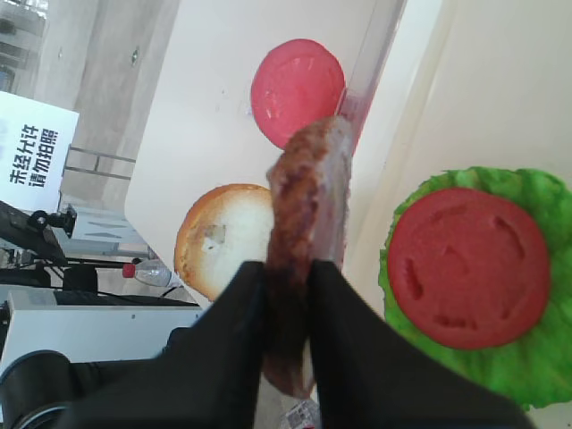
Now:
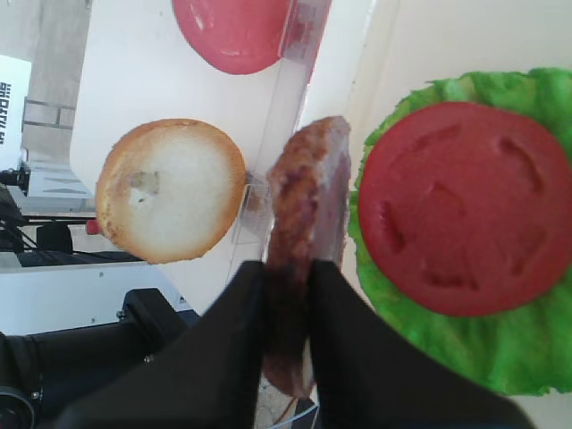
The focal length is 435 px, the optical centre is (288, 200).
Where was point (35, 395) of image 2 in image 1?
hidden
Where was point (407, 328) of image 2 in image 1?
hidden
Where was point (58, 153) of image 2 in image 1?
[91, 197]
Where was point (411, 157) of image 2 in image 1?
[429, 226]
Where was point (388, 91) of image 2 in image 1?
[412, 173]
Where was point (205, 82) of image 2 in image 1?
[258, 152]
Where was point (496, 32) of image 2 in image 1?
[495, 138]
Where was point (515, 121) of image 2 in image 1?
[504, 206]
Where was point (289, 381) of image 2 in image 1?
on the gripper
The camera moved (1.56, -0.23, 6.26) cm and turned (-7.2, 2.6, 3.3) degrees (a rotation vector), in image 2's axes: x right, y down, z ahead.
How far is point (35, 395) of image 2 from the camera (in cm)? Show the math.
Same point in image 1: hidden, so can't triangulate
Depth by eye ≈ 32.7 cm
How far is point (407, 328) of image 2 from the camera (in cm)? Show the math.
Same point in image 1: hidden, so can't triangulate
Depth by eye ≈ 18.4 cm
